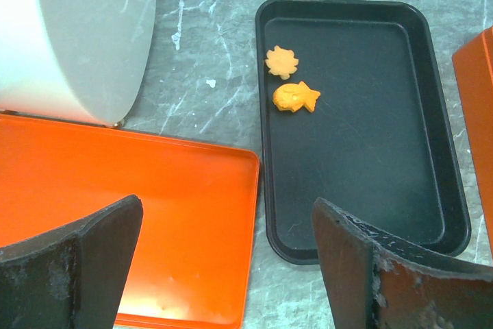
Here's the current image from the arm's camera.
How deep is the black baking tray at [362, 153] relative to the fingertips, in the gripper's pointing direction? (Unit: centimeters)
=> 17 centimeters
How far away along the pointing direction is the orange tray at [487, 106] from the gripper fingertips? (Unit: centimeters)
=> 21 centimeters
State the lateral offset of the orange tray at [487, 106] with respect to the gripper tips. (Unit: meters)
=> right by 0.32 meters
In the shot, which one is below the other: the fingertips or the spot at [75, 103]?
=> the fingertips
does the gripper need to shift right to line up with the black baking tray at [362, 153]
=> yes
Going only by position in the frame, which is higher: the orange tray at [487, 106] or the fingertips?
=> the orange tray at [487, 106]
